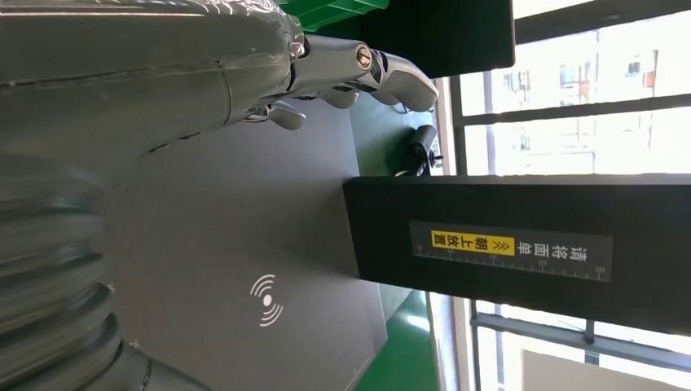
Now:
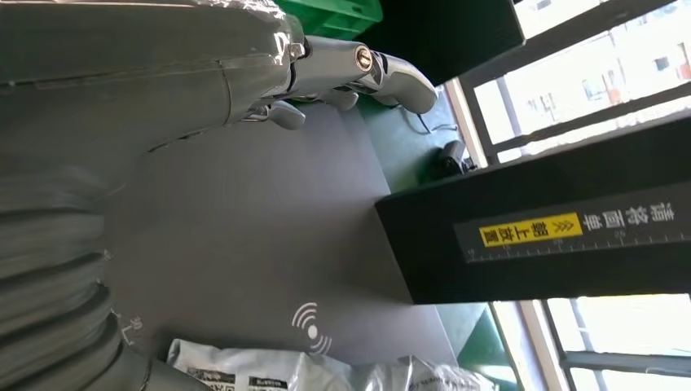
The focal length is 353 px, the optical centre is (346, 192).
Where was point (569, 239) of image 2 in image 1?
[503, 257]
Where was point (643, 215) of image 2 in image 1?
[564, 252]
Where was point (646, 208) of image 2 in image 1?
[568, 248]
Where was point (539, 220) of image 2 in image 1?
[483, 236]
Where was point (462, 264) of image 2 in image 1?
[410, 255]
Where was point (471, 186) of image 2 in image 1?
[432, 191]
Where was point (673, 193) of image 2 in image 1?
[592, 241]
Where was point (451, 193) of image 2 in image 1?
[414, 194]
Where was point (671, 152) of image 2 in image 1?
[601, 209]
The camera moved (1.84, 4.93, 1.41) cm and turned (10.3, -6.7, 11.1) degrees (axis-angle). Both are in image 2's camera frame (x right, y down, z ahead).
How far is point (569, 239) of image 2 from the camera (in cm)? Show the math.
Same point in image 1: (503, 257)
Lens distortion: small
With the camera's turn undone = (503, 257) rotated by (-10.3, 6.7, -11.1) degrees = (581, 292)
Disparity in y = 292 - 239 = 53 px
Pixels from centre = 292 - 192 = 100 px
Depth = (focal length * move down - pixels from centre * move ahead) / disparity = (353 * 4.93 - 100 * 1.41) / 53 = (1740.29 - 141) / 53 = 1599.29 / 53 = 30.2 cm
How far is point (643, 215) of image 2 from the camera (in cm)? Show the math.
Same point in image 1: (564, 252)
Lens distortion: small
With the camera's turn undone = (564, 252) rotated by (-10.3, 6.7, -11.1) degrees = (651, 274)
Disparity in y = 274 - 215 = 59 px
Pixels from centre = 274 - 192 = 82 px
Depth = (focal length * move down - pixels from centre * move ahead) / disparity = (353 * 4.93 - 82 * 1.41) / 59 = (1740.29 - 115.62) / 59 = 1624.67 / 59 = 27.5 cm
